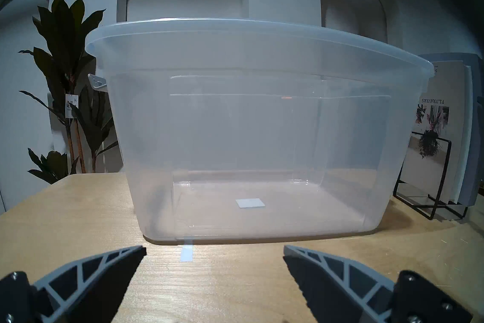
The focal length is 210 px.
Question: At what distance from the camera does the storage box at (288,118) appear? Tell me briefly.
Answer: The storage box at (288,118) sits 0.196 m from the camera.

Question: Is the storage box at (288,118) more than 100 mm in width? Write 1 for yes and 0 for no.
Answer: 1

